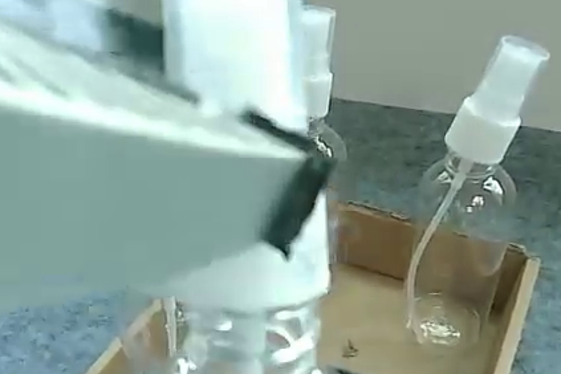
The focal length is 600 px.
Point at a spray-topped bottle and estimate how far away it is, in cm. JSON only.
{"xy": [467, 191], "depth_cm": 23.6}
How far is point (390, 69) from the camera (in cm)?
44.3
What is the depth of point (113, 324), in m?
0.318
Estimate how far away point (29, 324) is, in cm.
32.3
